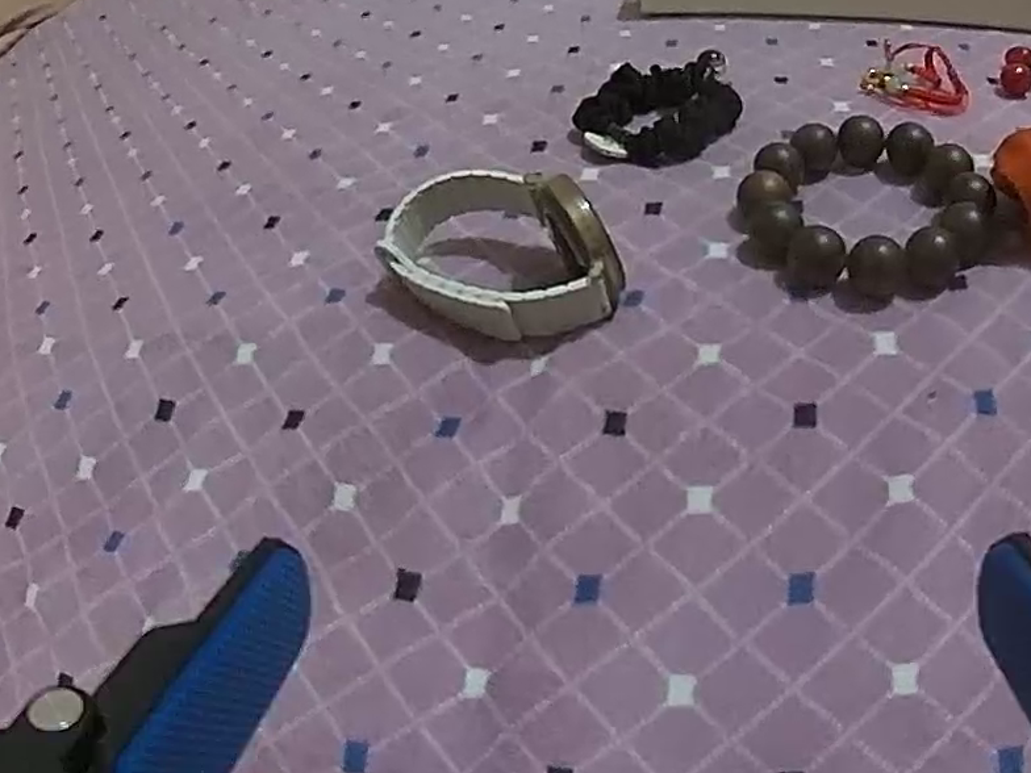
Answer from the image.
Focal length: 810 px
Along the image's vertical axis, the white watch is displaced from the black scrunchie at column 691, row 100 in this direction: down.
the way the black scrunchie has to move sideways to be horizontally centred in the shot: left.
